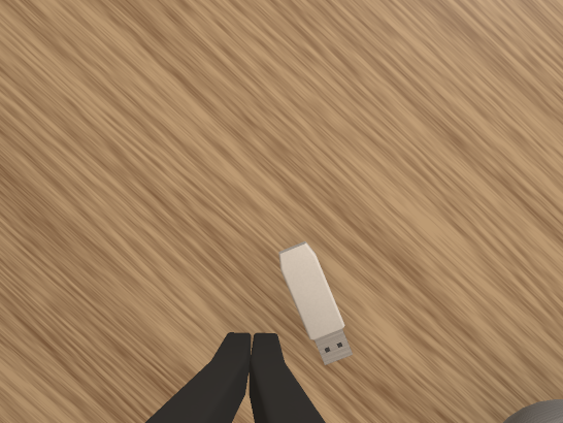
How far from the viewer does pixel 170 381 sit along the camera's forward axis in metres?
0.167

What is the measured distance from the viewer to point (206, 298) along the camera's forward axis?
165 millimetres

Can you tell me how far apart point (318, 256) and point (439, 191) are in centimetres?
5.5

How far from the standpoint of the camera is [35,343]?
0.167 m

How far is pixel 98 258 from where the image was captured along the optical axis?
164mm

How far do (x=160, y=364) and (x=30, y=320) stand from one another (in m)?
0.058

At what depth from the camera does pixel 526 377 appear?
0.165 meters

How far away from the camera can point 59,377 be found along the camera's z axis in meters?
0.168

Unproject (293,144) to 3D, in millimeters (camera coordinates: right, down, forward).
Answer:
(5, -26, 159)

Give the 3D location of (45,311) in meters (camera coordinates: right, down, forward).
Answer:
(-0.099, 0.042, 0.166)

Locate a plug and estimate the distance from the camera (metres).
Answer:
(315, 301), 0.156 metres

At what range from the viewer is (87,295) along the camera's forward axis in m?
0.165

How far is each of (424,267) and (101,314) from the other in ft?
0.440

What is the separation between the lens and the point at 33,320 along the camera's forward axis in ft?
0.545

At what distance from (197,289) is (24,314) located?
0.074 metres
